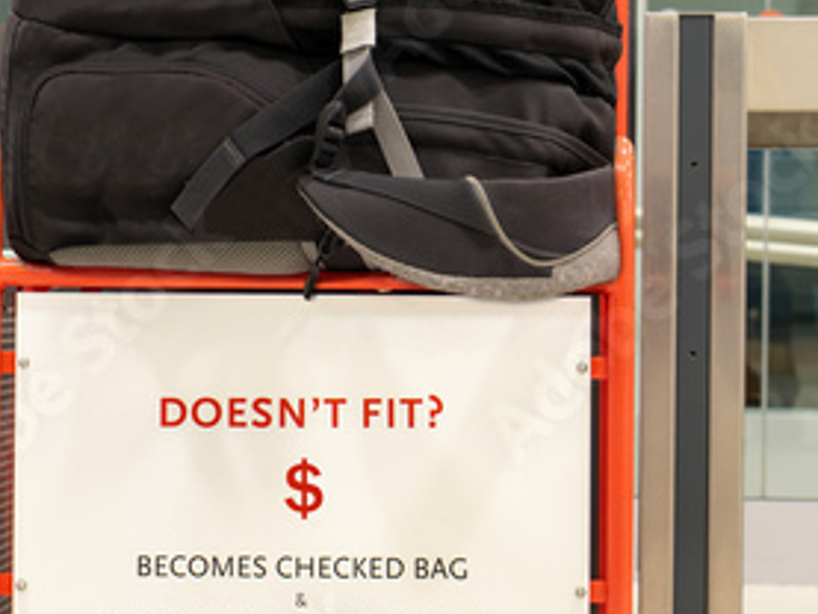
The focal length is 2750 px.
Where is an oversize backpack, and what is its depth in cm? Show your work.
Position in the image: (308, 78)
Endpoints: (7, 48), (609, 113)
Apparent size = sqrt((609 - 7)**2 + (113 - 48)**2) = 605 px
Actual size ~ 48.2 cm
Distance = focal length * actual size / apparent size = 2750 * 48.2 / 605 = 219.1 cm
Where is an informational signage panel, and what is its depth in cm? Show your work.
Position in the image: (302, 523)
Endpoints: (19, 512), (586, 529)
Apparent size = sqrt((586 - 19)**2 + (529 - 512)**2) = 567 px
Actual size ~ 46.5 cm
Distance = focal length * actual size / apparent size = 2750 * 46.5 / 567 = 225.5 cm
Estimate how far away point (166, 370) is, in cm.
226.9
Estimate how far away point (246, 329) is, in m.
2.270
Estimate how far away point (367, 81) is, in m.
2.144
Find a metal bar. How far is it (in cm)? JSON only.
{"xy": [727, 364], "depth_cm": 250.0}
